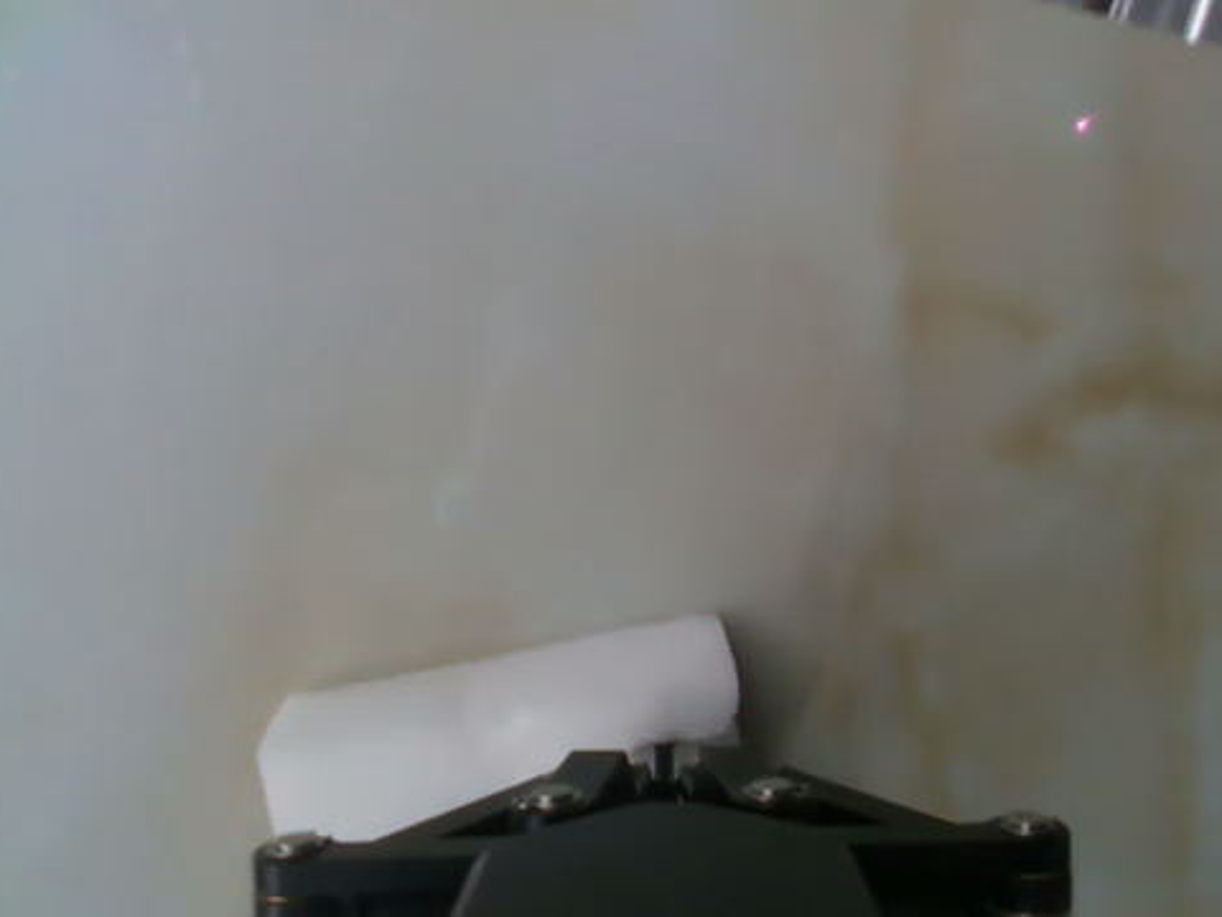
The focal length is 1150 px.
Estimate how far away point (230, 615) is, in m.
0.26
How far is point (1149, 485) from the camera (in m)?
0.27
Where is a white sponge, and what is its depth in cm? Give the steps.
Pixel: (388, 750)
Edge pixels: (264, 781), (736, 686)
Size in pixels = √((736 − 264)² + (781 − 686)²) = 481 px
Real size ≈ 9.5 cm
Depth = focal length × real size ÷ size in pixels = 1150 × 9.5 ÷ 481 = 22.7 cm
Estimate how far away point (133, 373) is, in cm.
25.1
